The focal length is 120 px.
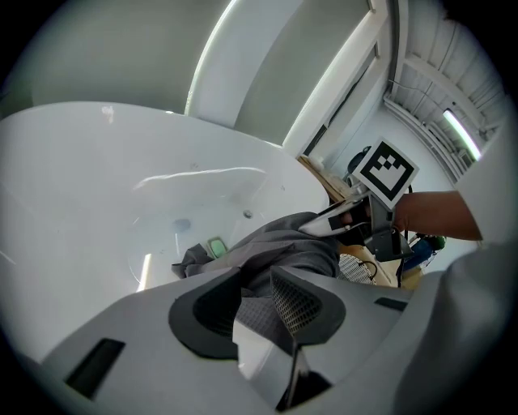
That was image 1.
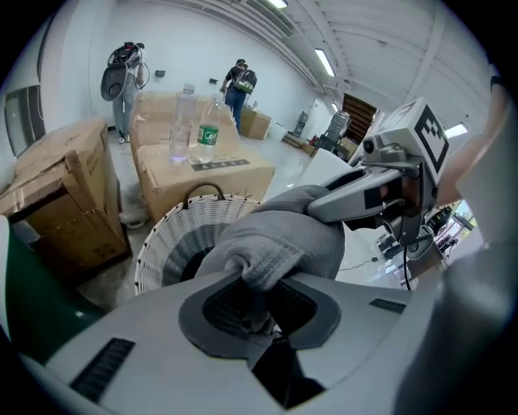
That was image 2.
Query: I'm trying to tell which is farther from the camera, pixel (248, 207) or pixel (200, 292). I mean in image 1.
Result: pixel (248, 207)
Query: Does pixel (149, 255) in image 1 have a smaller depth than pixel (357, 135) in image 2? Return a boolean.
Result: True
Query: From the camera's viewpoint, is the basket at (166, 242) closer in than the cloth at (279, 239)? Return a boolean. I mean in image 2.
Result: False
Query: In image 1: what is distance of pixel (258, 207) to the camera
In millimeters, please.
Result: 840
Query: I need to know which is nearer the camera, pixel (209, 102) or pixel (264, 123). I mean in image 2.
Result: pixel (209, 102)
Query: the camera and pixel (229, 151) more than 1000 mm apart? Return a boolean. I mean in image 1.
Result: False
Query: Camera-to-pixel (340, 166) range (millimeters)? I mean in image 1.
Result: 2441
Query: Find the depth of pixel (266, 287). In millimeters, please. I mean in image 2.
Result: 82
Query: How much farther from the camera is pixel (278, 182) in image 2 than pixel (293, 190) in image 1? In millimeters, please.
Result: 765
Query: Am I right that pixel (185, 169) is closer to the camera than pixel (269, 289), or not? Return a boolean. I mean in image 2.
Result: False
